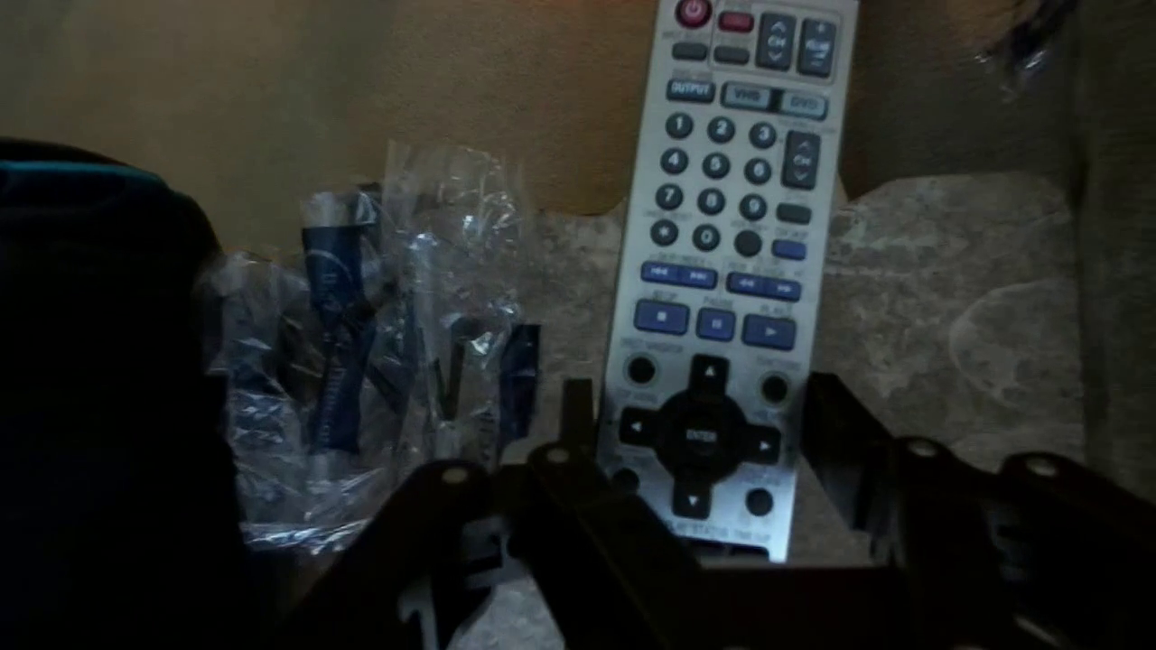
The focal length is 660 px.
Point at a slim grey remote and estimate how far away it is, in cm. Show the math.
Location: (722, 271)
Edges: (621, 255), (821, 282)
Apparent size = √((821 − 621)² + (282 − 255)²) = 202 px
Real size ≈ 4.9 cm
Depth = focal length × real size / apparent size = 660 × 4.9 / 202 = 16.0 cm
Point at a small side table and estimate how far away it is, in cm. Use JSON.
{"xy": [985, 308], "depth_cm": 25.0}
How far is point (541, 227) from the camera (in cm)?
32.9
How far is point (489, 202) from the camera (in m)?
0.335
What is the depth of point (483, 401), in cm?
29.8
